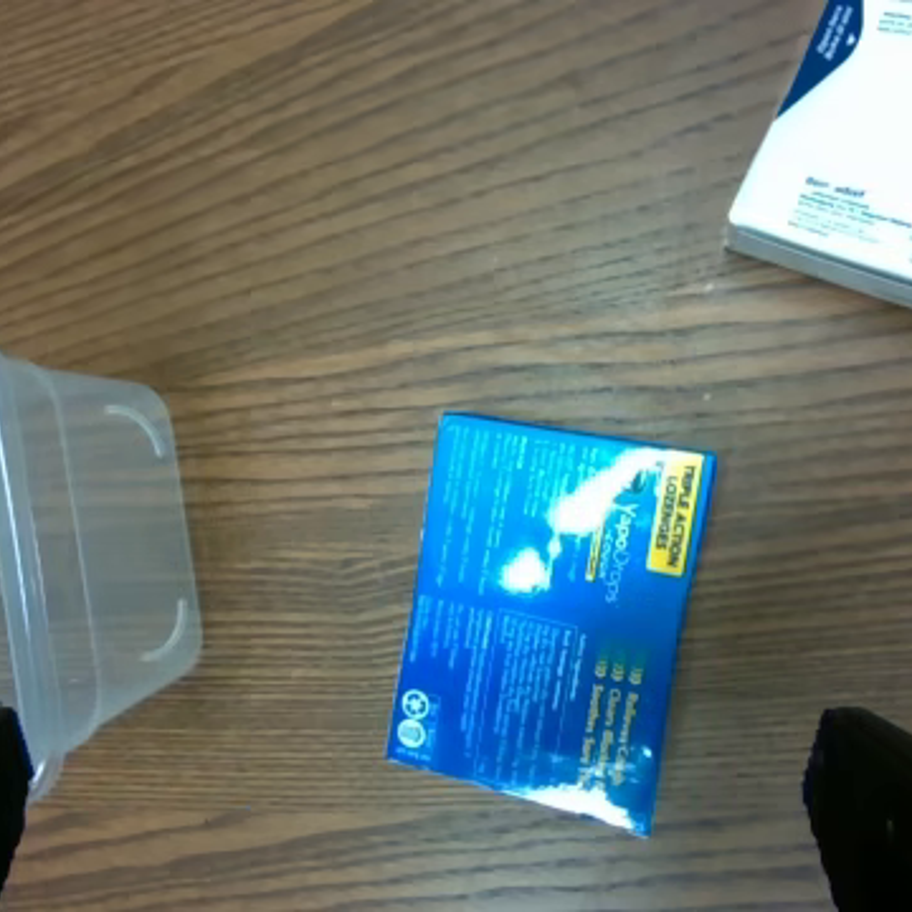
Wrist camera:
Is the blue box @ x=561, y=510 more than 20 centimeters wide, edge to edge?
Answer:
no
